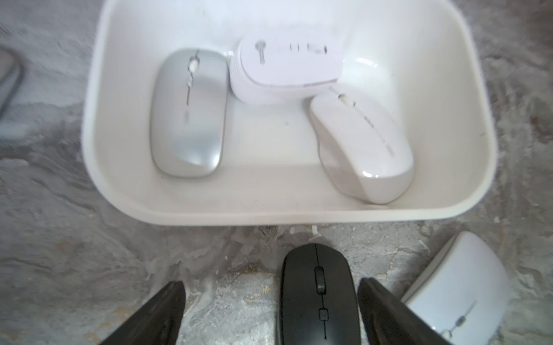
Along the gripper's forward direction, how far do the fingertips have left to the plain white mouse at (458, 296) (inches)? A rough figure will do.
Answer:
~1 in.
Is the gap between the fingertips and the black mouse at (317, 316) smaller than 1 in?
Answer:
No.
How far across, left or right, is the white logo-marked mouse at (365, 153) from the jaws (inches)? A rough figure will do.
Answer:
3 in right.
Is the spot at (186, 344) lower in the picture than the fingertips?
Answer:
Yes.
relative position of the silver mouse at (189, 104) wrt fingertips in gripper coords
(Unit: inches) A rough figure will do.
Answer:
3 in left, 3 in up, 4 in forward.
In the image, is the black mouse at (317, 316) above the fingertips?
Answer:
No.
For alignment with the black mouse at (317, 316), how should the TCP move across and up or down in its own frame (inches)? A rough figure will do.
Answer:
1 in right, 2 in down.
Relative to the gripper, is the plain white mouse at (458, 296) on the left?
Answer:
No.
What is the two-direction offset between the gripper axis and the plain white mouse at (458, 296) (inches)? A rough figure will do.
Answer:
5 in right, 2 in down.
